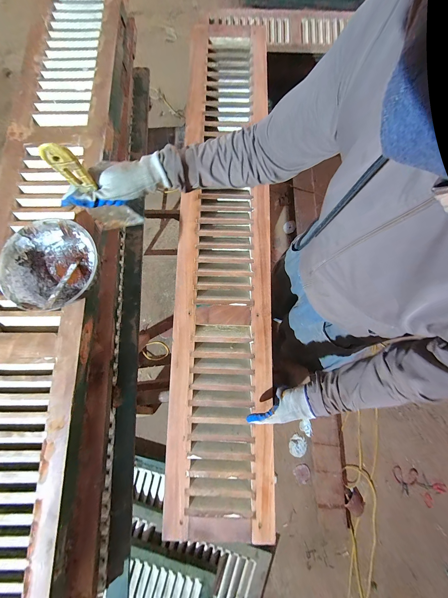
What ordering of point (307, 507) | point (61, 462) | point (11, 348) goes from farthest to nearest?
point (307, 507), point (11, 348), point (61, 462)

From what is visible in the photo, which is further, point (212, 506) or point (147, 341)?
point (147, 341)

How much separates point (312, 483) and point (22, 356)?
4.621 feet

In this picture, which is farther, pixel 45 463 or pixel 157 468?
pixel 157 468

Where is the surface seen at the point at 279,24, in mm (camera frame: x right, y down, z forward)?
(321, -1582, 1236)

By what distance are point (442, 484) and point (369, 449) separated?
370mm

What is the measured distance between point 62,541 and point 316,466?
1.145m

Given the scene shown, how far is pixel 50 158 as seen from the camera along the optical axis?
27.9 cm

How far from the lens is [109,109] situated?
0.648m

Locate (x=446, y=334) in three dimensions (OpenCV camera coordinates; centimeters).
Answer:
(22.1, 3.5, 21.3)

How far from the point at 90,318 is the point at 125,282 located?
17.5cm

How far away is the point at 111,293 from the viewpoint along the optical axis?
643 mm

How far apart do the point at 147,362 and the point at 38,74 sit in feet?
4.148

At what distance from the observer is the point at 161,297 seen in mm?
1400

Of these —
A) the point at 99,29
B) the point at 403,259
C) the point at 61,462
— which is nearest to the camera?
the point at 403,259

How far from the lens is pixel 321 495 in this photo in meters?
1.113

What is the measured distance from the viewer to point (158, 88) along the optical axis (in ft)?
5.468

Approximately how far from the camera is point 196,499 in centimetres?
54.5

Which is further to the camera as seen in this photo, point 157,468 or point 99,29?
point 157,468

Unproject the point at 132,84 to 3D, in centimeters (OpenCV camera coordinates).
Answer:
(-33.2, -77.8, 78.0)

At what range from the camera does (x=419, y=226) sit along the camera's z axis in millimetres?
193

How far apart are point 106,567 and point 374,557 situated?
139.0 cm

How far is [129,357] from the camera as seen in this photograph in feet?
2.193
